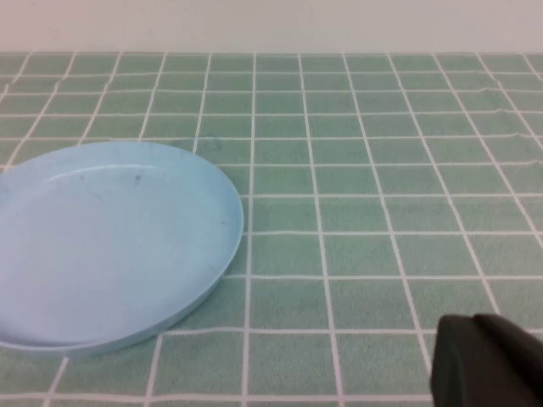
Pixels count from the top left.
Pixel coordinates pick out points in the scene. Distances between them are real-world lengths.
| pixel (389,245)–pixel (356,177) distance | 78 mm |
| blue plate position in the image | (106,242) |
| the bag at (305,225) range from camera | can't see any bag |
